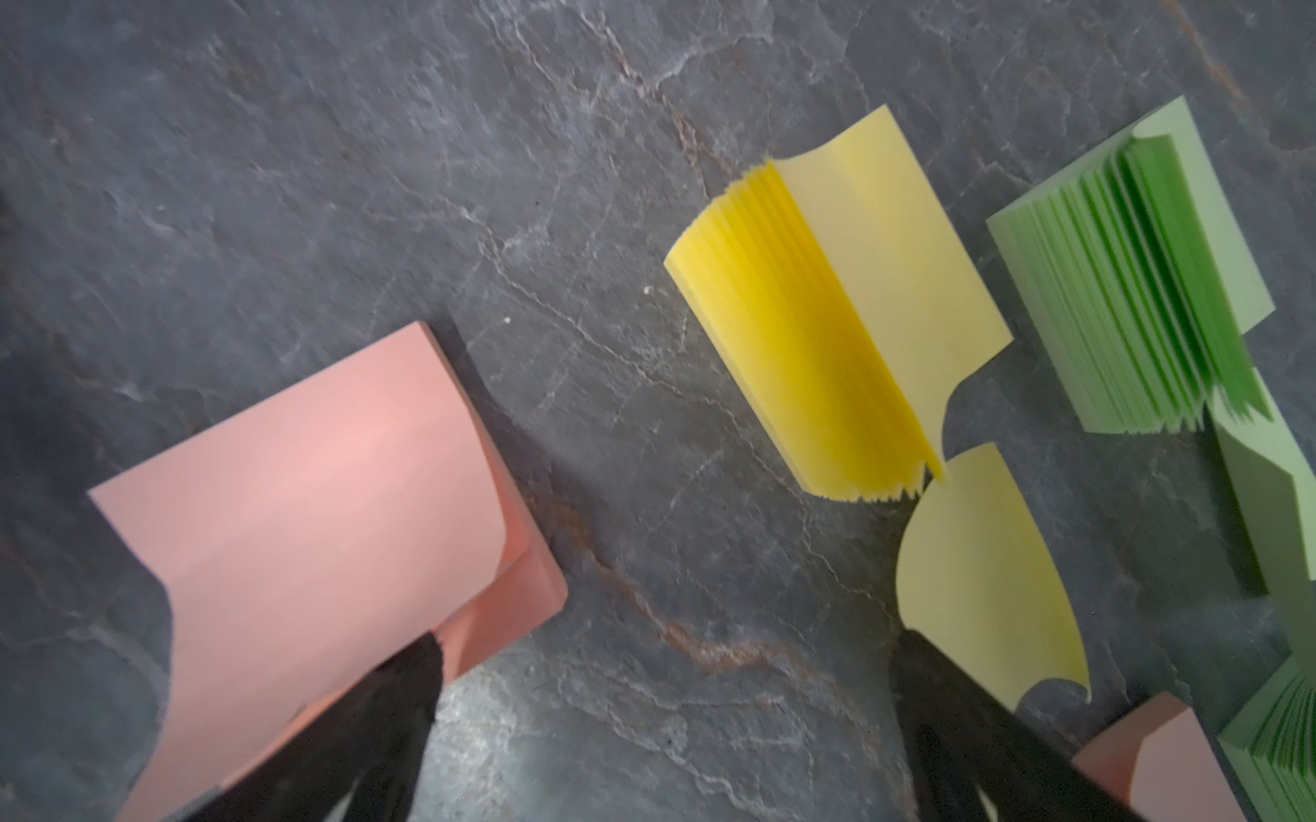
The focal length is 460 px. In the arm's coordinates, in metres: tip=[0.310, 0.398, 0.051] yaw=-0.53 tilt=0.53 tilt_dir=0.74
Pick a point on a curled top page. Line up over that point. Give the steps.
Curled top page: at (980, 592)
Going straight down, the gripper lands at: (641, 593)
Gap right in the image ≈ 0.105 m
Gap up in the image ≈ -0.002 m
Image right, in the arm's axes = (cos(yaw), sin(yaw)) = (cos(-0.53), sin(-0.53)) = (0.863, -0.506)
Image up, in the arm's axes = (-sin(yaw), cos(yaw)) = (0.506, 0.863)
Move = gap right × image right + gap up × image up = 0.105 × (0.863, -0.506) + (-0.002) × (0.506, 0.863) = (0.090, -0.055) m
New position = tip + move = (0.310, 0.398) + (0.090, -0.055) = (0.400, 0.343) m
Distance to move = √(0.090² + (-0.055)²) = 0.105 m
Lined up already (within 0.02 m)? 0.105 ≥ 0.02, so no
